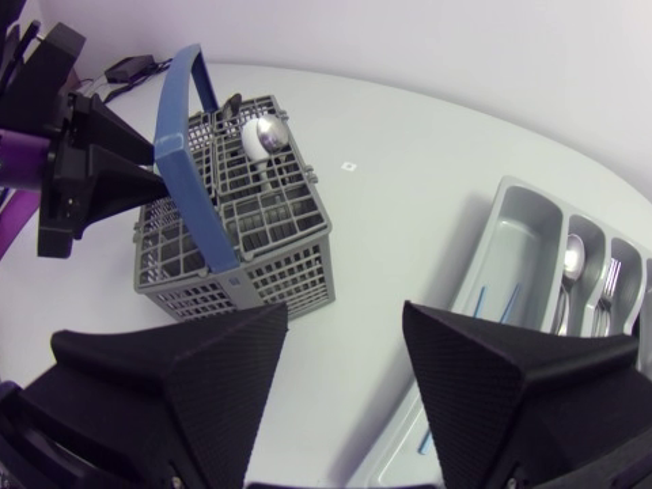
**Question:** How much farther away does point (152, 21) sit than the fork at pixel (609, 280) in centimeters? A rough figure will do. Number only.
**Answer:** 46

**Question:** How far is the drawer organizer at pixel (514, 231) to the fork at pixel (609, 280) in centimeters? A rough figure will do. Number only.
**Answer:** 14

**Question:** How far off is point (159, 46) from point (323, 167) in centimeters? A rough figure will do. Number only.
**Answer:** 90

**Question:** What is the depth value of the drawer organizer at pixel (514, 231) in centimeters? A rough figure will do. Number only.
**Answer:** 32

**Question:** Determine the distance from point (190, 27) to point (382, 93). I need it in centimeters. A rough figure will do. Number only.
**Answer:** 63

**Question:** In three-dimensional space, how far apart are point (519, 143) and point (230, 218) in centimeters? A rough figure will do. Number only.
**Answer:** 48

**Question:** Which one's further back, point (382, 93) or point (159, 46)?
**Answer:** point (159, 46)

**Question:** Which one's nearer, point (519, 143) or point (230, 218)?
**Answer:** point (230, 218)

